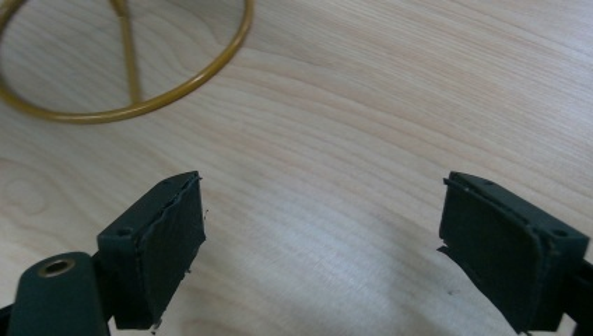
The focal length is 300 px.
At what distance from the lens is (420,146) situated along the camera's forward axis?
0.14 metres

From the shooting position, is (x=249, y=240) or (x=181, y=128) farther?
(x=181, y=128)

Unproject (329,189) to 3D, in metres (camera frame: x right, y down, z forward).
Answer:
(0.015, 0.009, 0.131)

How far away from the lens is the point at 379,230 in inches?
4.80

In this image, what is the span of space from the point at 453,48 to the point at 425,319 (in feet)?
0.46

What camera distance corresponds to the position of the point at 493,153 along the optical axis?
135 millimetres

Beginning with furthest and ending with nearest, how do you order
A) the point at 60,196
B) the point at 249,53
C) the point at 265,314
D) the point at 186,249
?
the point at 249,53 → the point at 60,196 → the point at 265,314 → the point at 186,249

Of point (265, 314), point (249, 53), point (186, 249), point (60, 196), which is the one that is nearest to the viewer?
point (186, 249)

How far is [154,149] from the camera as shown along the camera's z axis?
14.4cm

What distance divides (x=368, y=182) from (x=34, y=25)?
0.22 metres

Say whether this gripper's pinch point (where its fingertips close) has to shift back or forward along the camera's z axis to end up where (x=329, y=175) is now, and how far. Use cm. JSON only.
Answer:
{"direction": "forward", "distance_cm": 2.1}

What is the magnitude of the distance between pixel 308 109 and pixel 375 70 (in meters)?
0.04

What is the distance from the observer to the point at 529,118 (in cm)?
14.3

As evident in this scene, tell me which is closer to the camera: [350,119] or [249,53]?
[350,119]

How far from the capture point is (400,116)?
0.479 feet

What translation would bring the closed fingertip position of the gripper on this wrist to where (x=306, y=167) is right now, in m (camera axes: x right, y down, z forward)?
(-0.004, -0.009, 0.024)

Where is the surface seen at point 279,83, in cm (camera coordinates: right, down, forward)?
(-0.8, -4.5, 15.9)

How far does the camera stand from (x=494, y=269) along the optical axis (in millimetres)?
75

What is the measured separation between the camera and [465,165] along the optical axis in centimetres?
13.3

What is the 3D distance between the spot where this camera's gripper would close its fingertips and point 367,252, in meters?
0.03

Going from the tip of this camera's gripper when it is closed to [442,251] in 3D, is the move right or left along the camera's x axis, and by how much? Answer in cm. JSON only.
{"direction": "right", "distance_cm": 4.8}

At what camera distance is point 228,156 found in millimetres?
140

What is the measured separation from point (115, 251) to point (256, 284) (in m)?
0.06

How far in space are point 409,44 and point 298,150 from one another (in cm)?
9.1

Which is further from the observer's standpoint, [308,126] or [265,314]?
[308,126]

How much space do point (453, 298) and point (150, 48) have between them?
195 millimetres

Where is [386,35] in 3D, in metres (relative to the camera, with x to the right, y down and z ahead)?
(0.052, -0.076, 0.172)
